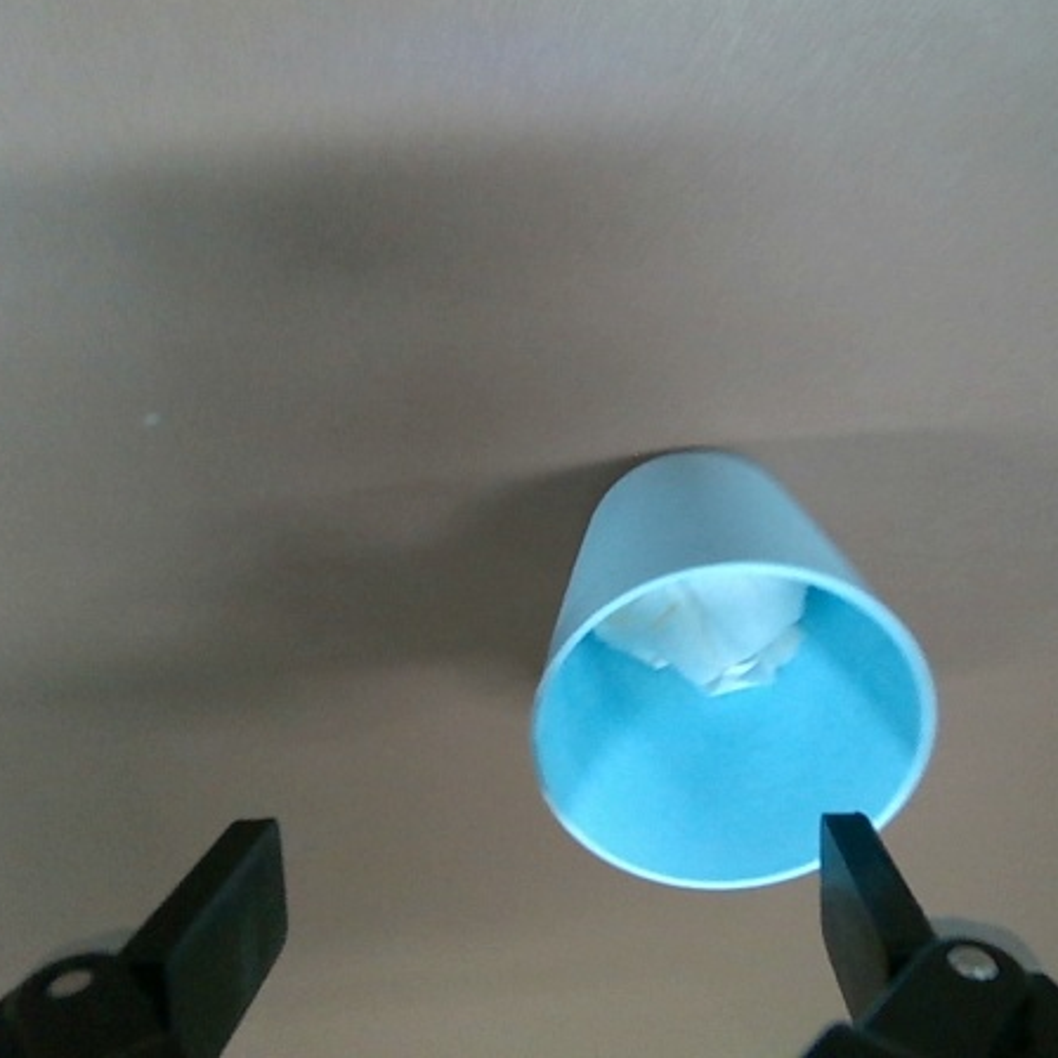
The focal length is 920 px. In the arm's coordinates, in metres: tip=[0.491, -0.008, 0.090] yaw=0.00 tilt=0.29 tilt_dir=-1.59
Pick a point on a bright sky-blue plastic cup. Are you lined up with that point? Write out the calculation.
Bright sky-blue plastic cup: at (690, 787)
Spot straight below the gripper: (561, 734)
Offset right in the image ≈ 0.029 m
Offset up in the image ≈ -0.027 m
Image right, in the arm's axes = (cos(yaw), sin(yaw)) = (cos(0.00), sin(0.00)) = (1.000, 0.000)
Image up, in the arm's axes = (-sin(yaw), cos(yaw)) = (0.000, 1.000)
Move = offset right × image right + offset up × image up = 0.029 × (1.000, 0.000) + (-0.027) × (0.000, 1.000) = (0.029, -0.027) m
New position = tip + move = (0.491, -0.008) + (0.029, -0.027) = (0.520, -0.035) m
Distance to move = √(0.029² + (-0.027)²) = 0.040 m
Lined up (within 0.02 m)? 0.040 ≥ 0.02, so no
